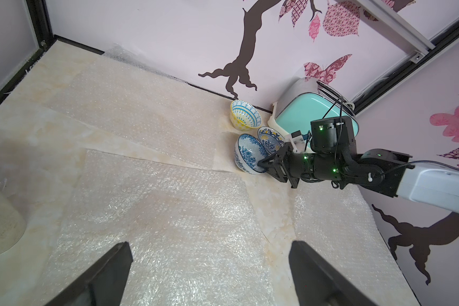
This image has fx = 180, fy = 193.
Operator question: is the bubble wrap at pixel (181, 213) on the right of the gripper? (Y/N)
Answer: N
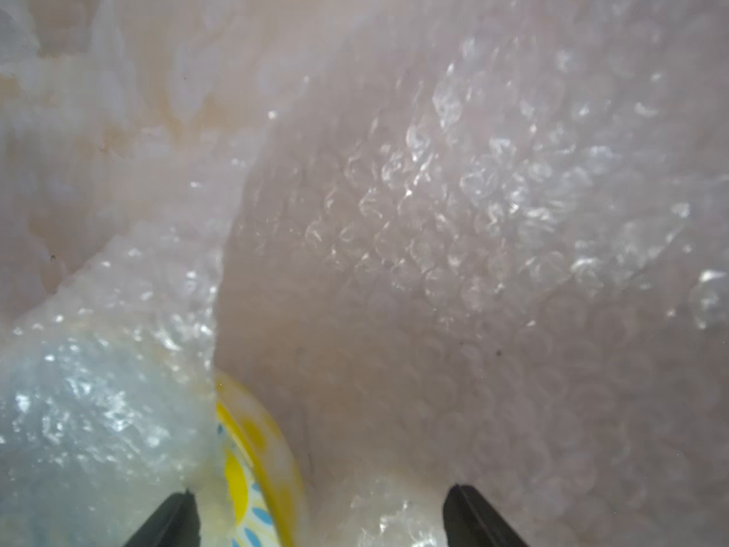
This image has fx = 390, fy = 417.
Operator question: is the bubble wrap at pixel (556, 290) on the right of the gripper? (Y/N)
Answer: Y
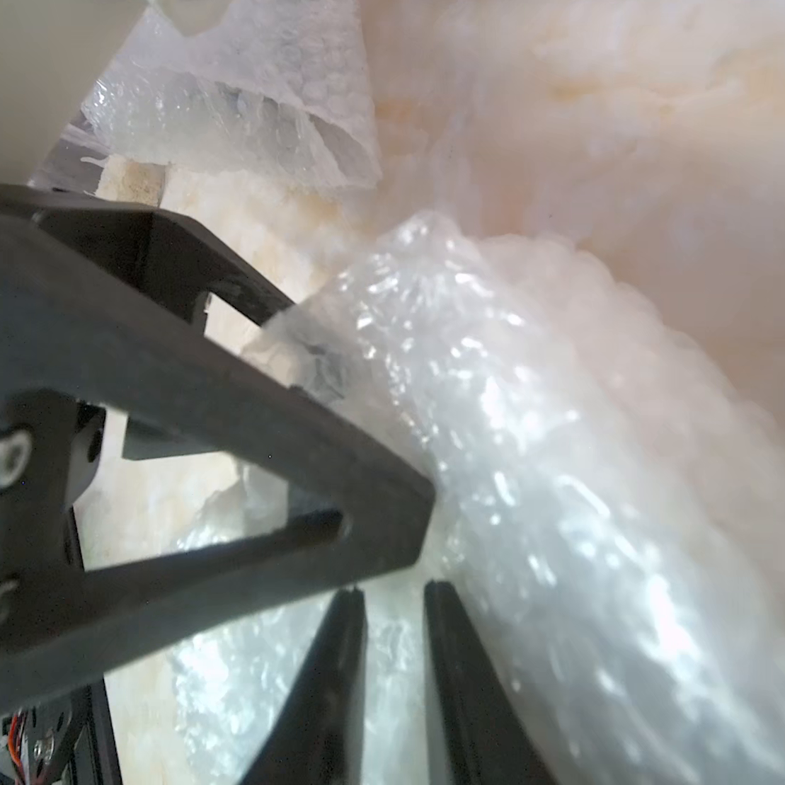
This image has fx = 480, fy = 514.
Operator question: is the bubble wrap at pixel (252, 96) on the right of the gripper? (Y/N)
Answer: N
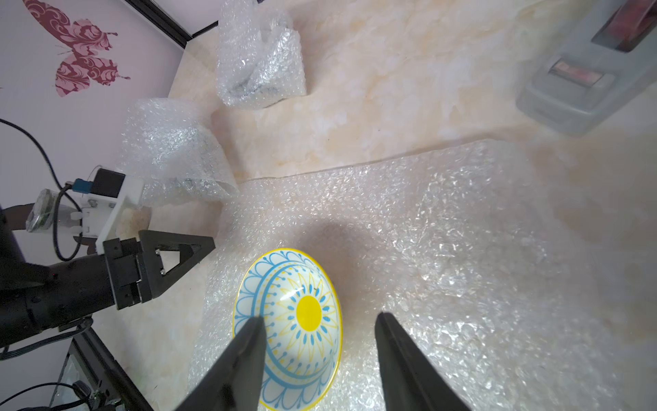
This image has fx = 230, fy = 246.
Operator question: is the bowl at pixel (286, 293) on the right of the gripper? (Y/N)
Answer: N
